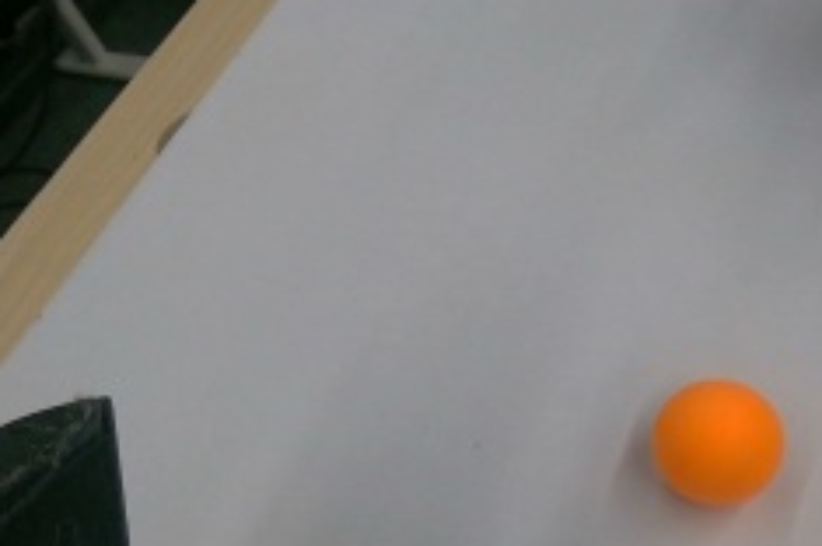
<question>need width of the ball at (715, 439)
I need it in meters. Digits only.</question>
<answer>0.039</answer>
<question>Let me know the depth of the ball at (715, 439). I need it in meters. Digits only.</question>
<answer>0.230</answer>
